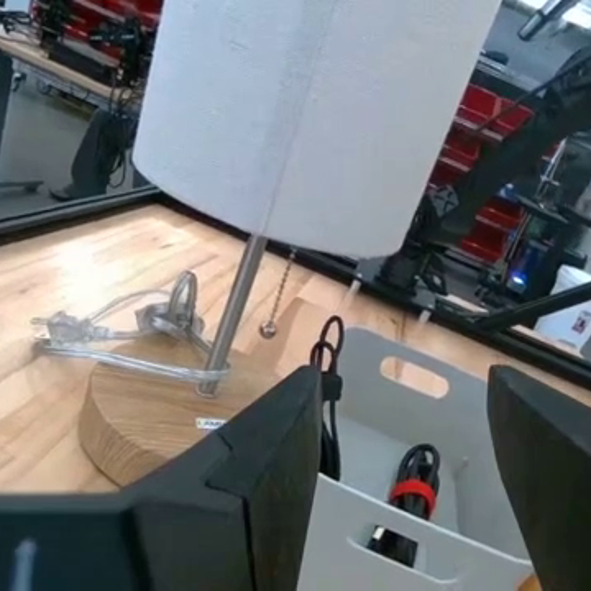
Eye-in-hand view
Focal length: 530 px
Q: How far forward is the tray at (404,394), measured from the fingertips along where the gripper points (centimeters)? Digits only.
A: 30.2
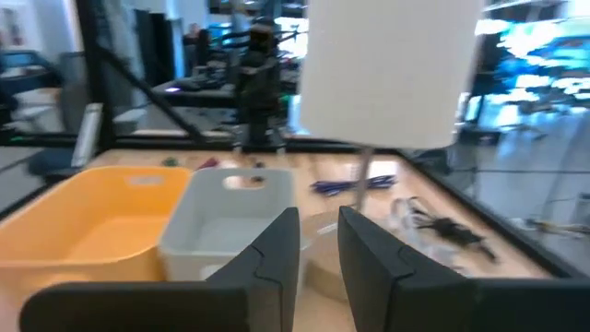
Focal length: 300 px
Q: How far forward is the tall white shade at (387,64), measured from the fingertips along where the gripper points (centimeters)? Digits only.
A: 14.7
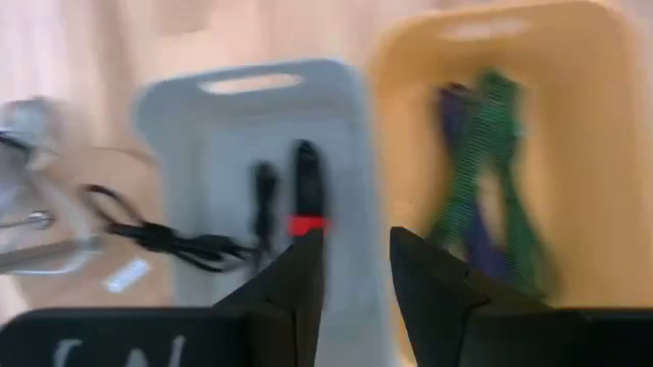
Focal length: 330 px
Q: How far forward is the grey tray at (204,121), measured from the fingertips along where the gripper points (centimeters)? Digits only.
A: 16.2
